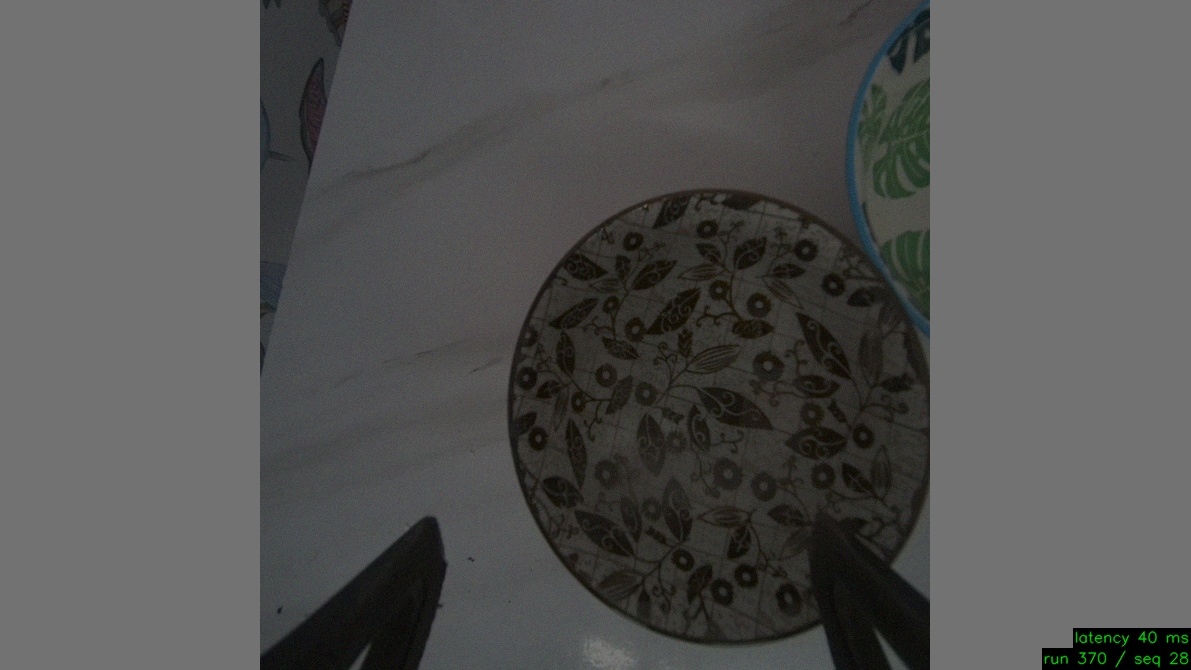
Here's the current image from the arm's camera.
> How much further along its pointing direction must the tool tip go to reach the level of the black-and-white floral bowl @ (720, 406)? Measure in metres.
Roughly 0.060 meters ahead of the tips.
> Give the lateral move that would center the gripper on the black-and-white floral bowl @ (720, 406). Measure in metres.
Close to 0.037 meters to the right.
